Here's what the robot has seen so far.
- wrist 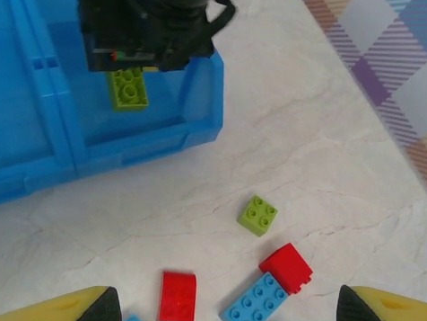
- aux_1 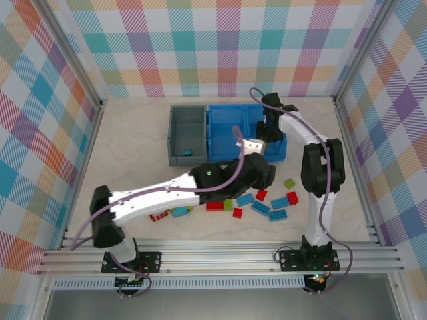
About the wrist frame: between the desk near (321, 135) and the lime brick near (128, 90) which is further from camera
the desk
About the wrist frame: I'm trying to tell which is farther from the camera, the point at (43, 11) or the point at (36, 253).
the point at (43, 11)
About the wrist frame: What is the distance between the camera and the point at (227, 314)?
32.2 cm
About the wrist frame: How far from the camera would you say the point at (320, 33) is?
58.8 cm
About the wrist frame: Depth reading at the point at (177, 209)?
37.7 cm
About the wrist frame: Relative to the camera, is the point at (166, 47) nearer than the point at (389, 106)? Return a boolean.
true
